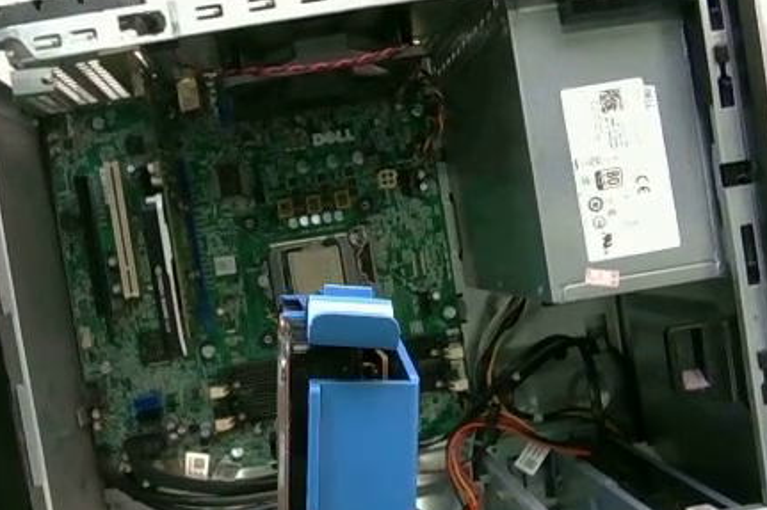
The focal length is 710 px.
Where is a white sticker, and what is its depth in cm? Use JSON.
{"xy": [614, 128], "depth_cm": 31.2}
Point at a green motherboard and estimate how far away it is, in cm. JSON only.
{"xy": [207, 199], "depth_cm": 44.9}
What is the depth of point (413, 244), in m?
0.453
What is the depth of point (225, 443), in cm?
44.8
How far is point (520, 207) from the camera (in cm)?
33.5
